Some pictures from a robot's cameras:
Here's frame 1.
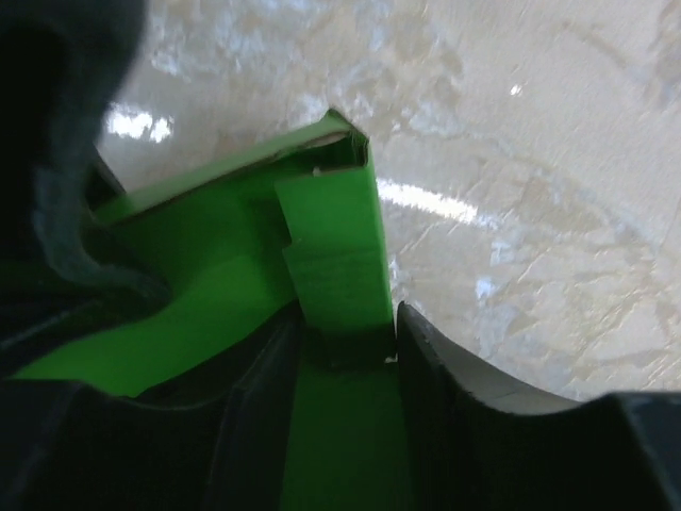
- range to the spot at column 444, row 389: 7.5 centimeters
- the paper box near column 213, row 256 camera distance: 12.1 centimeters
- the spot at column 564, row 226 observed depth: 17.6 centimeters
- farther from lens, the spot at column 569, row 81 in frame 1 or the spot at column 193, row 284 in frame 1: The spot at column 569, row 81 in frame 1
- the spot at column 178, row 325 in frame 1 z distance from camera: 13.6 centimeters
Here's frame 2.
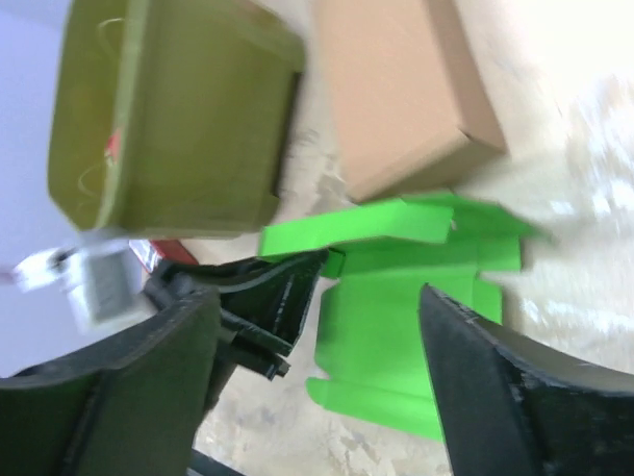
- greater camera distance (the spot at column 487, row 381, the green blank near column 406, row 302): The green blank near column 406, row 302
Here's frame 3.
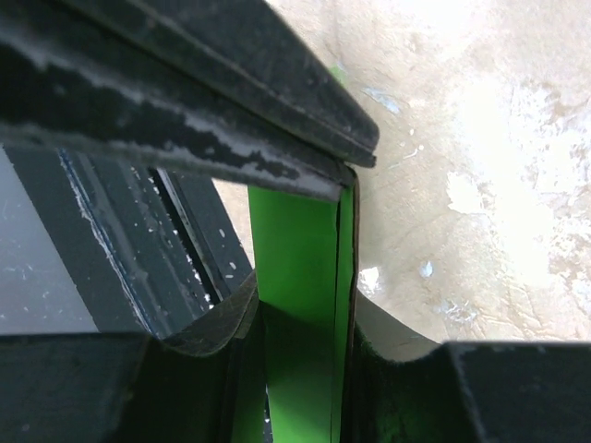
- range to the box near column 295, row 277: 9.5 centimeters
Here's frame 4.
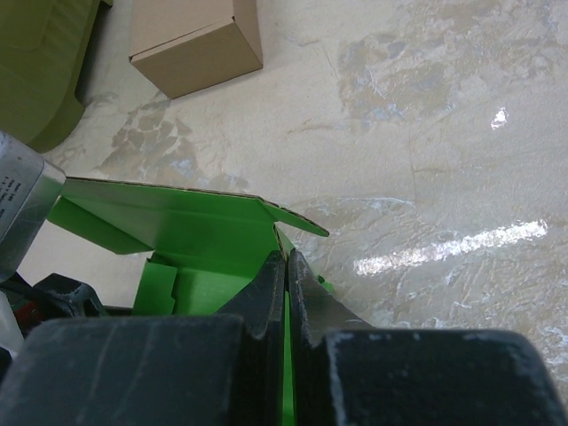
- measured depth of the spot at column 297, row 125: 26.2 centimeters
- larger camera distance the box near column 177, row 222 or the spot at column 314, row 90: The spot at column 314, row 90
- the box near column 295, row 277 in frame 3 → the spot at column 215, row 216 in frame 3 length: 17.5 centimeters
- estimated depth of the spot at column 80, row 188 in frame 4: 16.2 centimeters
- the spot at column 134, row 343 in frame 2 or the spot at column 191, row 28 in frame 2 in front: The spot at column 134, row 343 in frame 2
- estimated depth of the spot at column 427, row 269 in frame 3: 21.6 centimeters
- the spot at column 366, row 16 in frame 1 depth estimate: 15.7 centimeters
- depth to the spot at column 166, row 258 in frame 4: 24.5 centimeters
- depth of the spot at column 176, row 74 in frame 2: 32.2 centimeters
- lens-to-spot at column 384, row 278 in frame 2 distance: 30.9 centimeters
